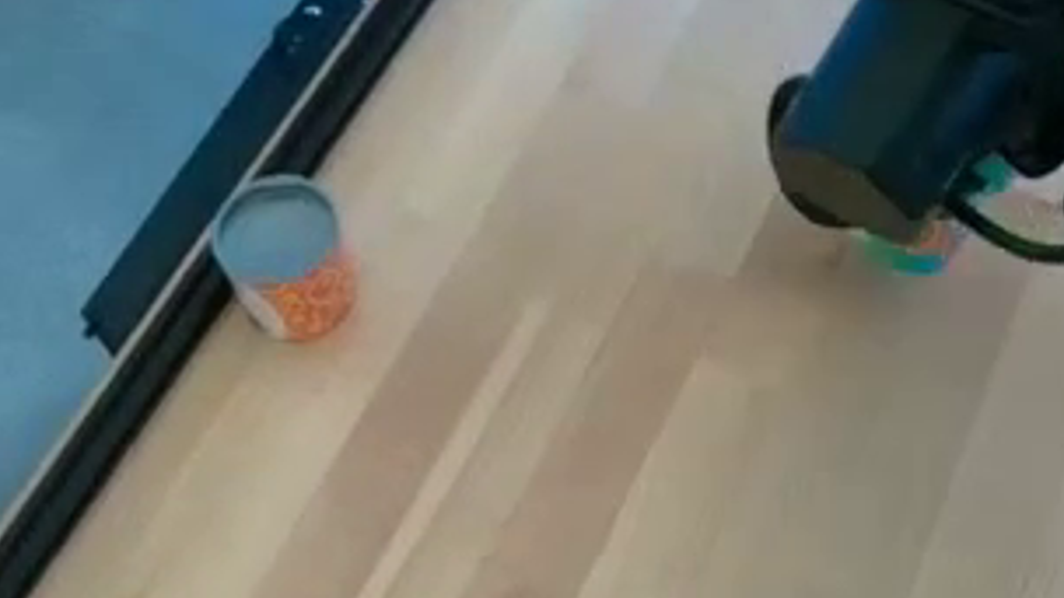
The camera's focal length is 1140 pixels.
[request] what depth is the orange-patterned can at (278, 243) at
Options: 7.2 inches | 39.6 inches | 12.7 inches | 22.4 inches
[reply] 22.4 inches
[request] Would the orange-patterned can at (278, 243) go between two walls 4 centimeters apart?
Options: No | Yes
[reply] No
